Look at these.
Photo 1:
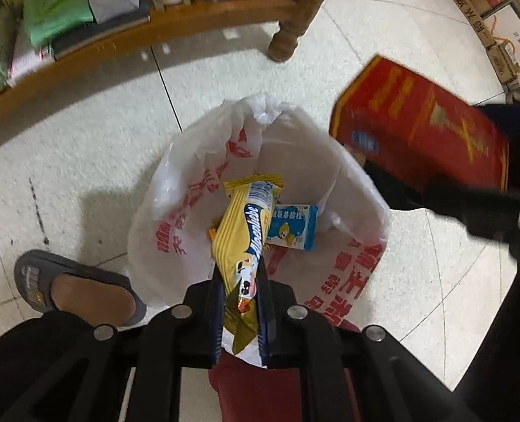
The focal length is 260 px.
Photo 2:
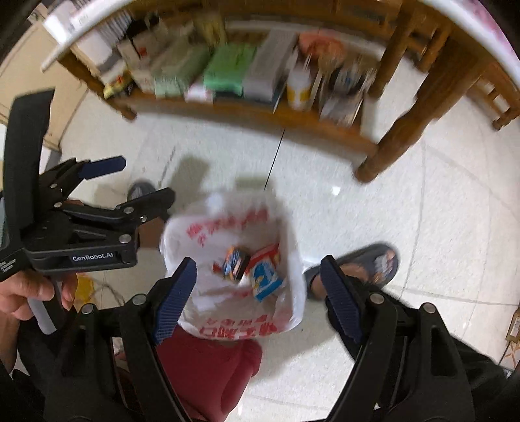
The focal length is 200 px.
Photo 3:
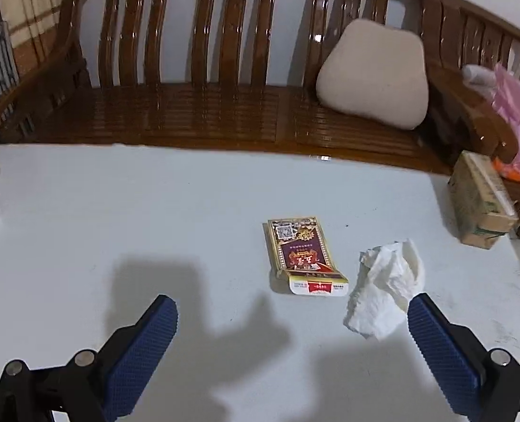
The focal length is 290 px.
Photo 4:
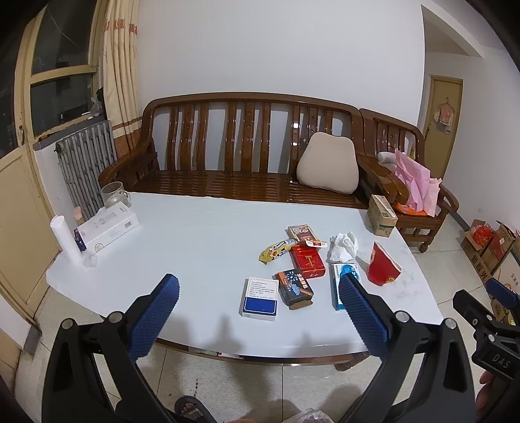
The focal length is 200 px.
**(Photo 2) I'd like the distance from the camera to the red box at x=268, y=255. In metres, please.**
0.484 m

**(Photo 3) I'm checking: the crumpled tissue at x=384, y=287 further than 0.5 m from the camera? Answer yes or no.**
no

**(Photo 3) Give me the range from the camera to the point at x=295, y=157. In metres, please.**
0.442 m

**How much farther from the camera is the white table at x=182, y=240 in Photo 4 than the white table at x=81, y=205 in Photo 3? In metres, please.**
0.131 m

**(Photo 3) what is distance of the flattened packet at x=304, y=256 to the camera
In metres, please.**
0.300 m

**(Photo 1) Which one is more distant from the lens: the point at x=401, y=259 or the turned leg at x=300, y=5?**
the point at x=401, y=259

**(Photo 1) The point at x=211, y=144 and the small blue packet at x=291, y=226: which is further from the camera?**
the small blue packet at x=291, y=226

